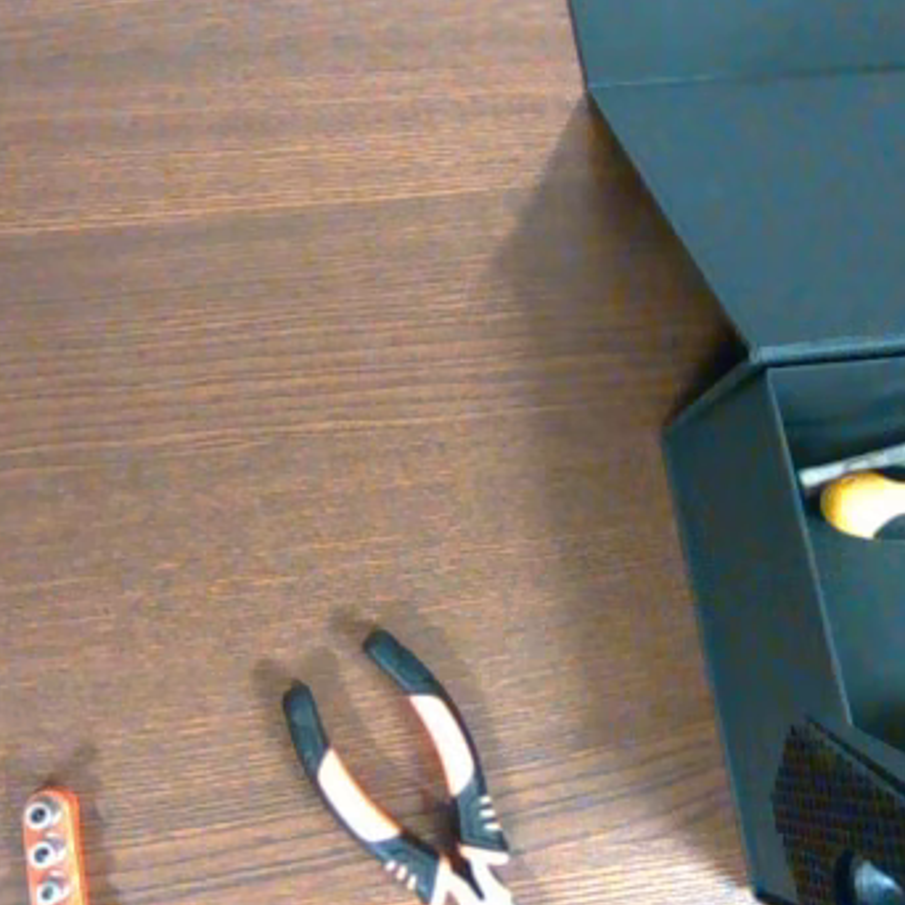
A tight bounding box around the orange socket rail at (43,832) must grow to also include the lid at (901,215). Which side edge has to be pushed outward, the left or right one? Right.
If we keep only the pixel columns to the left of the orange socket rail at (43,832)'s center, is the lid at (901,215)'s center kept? No.
